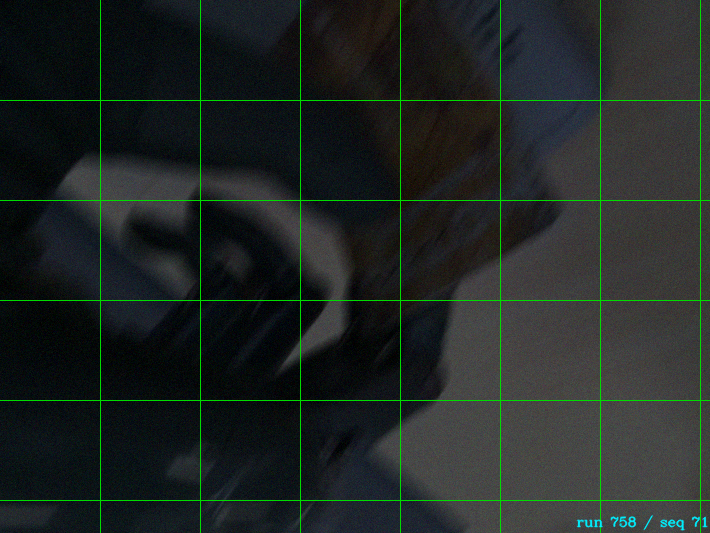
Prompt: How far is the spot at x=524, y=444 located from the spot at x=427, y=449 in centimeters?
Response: 6.2

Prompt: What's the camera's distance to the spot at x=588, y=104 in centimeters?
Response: 13.7

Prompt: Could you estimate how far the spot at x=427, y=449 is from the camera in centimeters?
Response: 31.9

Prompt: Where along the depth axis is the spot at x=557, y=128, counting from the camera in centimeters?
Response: 14.4

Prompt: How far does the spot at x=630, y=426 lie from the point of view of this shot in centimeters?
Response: 25.7

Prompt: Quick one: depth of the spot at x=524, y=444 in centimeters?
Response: 29.1

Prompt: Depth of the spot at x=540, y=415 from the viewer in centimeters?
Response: 27.0

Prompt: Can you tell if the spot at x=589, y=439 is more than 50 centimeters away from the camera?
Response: No.

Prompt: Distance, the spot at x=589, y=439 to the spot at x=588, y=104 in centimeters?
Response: 20.8

